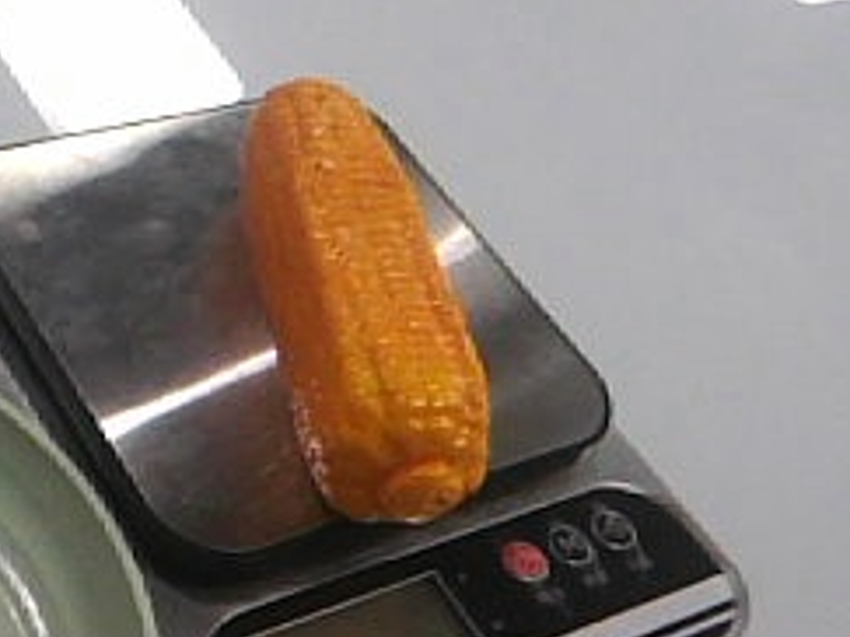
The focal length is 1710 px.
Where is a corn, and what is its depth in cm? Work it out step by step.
Location: (358, 292)
Opposite edges: (272, 323), (445, 278)
Size in the image = √((445 - 272)² + (323 - 278)²) = 179 px
Actual size ≈ 4.1 cm
Depth = focal length · actual size / size in the image = 1710 · 4.1 / 179 = 39.2 cm
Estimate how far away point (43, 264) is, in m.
0.426
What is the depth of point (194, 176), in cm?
46.4
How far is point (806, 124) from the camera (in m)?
0.623
